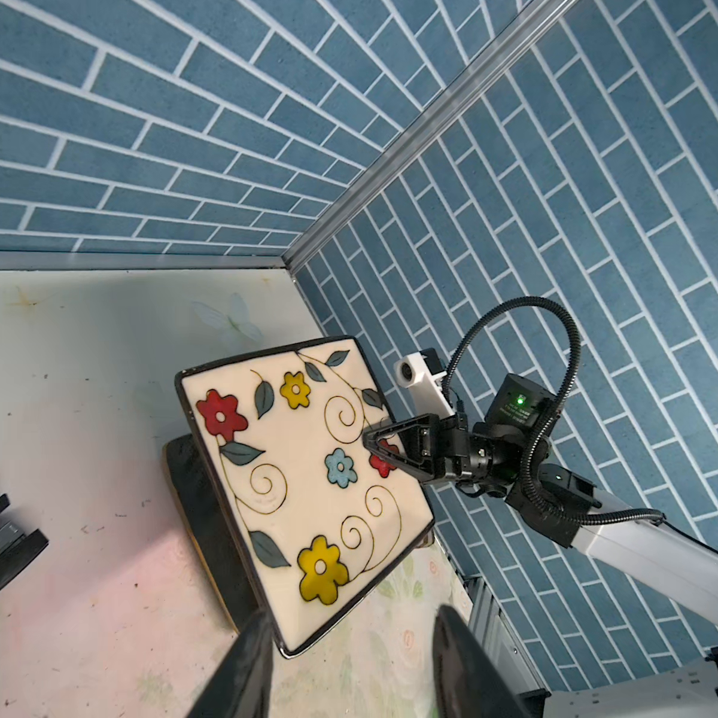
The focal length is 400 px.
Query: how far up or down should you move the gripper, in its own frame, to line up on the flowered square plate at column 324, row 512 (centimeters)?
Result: 16.7 down
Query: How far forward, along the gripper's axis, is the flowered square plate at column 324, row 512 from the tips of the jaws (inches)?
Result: 8.2
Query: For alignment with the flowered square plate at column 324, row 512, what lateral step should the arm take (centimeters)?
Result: 2.6 left
